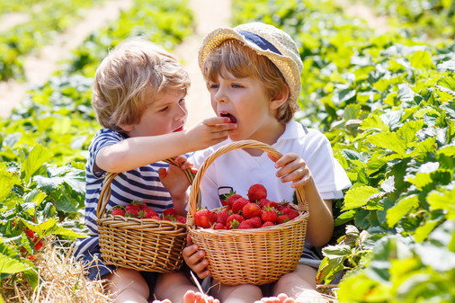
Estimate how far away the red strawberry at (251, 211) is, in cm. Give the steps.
Edge pixels: (242, 210), (261, 210)
Physical size ≈ 8.9 cm
Size in the image = 261 - 242 = 19 px
Focal length ≈ 560 px
Depth = focal length × physical size / size in the image = 560 × 8.9 / 19 = 262.3 cm
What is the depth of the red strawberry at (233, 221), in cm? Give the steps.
Edge pixels: (226, 220), (244, 220)
Physical size ≈ 8.5 cm
Size in the image = 244 - 226 = 18 px
Depth = focal length × physical size / size in the image = 560 × 8.5 / 18 = 264.4 cm
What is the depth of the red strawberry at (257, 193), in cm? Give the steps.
Edge pixels: (247, 193), (267, 193)
Physical size ≈ 9.9 cm
Size in the image = 267 - 247 = 20 px
Depth = focal length × physical size / size in the image = 560 × 9.9 / 20 = 277.2 cm
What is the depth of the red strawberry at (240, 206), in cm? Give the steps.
Edge pixels: (245, 198), (232, 212)
Physical size ≈ 9.1 cm
Size in the image = √((245 - 232)² + (212 - 198)²) = 19 px
Depth = focal length × physical size / size in the image = 560 × 9.1 / 19 = 268.2 cm
